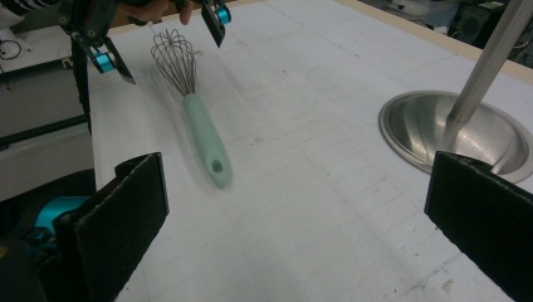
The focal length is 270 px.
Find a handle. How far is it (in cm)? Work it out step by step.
Location: (210, 149)
Endpoints: (195, 145), (218, 134)
Size in pixels = √((218 − 195)² + (145 − 134)²) = 25 px
Actual size ≈ 2.5 cm
Depth = focal length × actual size / size in pixels = 270 × 2.5 / 25 = 27.0 cm
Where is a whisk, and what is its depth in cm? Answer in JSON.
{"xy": [172, 53], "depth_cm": 45.6}
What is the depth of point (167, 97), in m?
0.362
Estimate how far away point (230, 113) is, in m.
0.330
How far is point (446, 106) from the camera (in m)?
0.311
